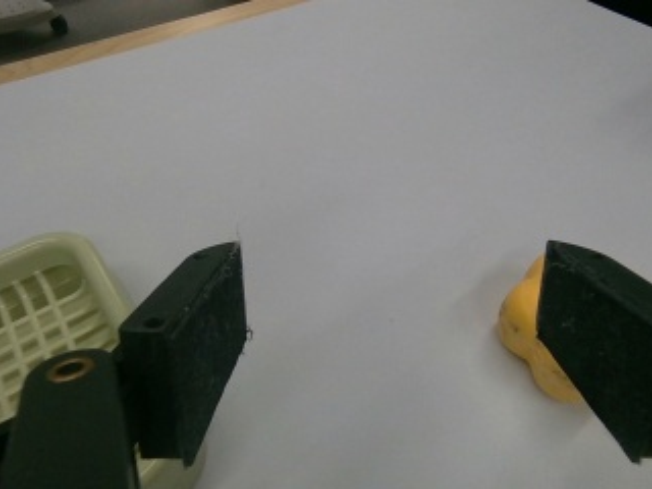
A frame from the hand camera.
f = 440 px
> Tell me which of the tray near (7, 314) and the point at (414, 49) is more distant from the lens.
the point at (414, 49)
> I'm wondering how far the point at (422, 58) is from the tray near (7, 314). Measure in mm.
327 millimetres
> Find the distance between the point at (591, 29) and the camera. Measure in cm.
39.8 centimetres
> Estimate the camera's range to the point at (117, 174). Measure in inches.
10.6 inches
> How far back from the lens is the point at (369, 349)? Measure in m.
0.198 metres
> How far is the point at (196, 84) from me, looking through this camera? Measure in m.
0.331 metres
